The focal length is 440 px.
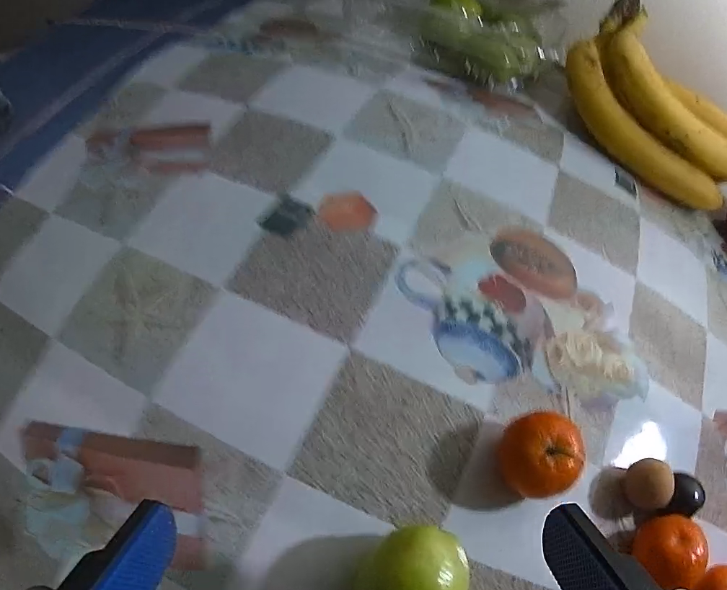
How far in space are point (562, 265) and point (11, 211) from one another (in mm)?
339

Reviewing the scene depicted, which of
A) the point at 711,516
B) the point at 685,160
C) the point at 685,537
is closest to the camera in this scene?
the point at 685,537

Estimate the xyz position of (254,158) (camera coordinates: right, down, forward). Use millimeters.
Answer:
(-63, -82, 247)

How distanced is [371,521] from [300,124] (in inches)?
9.00

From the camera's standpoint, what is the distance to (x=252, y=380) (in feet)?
0.592

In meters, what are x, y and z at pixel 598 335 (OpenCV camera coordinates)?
(0.126, 0.017, 0.213)

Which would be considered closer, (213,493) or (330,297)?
(213,493)

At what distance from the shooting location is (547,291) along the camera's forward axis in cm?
22.2

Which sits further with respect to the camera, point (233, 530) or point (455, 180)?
point (455, 180)

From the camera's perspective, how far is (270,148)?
0.252 meters

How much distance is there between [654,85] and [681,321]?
18.1 centimetres

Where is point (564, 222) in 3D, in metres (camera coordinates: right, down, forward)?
(0.122, -0.048, 0.250)

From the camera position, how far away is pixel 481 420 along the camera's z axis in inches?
7.19

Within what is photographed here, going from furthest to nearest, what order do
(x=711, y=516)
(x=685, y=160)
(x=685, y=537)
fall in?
1. (x=685, y=160)
2. (x=711, y=516)
3. (x=685, y=537)

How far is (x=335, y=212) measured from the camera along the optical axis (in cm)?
23.1

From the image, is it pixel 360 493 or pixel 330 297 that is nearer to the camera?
pixel 360 493

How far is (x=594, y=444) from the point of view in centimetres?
18.3

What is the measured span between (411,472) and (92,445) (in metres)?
0.137

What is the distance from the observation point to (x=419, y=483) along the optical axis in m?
0.166

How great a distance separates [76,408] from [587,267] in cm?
27.6

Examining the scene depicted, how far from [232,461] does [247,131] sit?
197mm

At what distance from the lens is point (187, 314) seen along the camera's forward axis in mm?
192

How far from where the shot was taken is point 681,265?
0.251 metres
